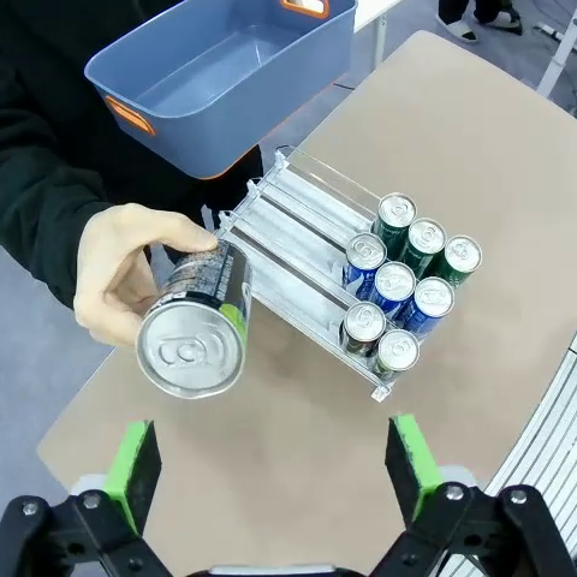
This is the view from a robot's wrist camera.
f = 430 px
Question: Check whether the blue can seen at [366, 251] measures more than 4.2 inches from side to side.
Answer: Nope

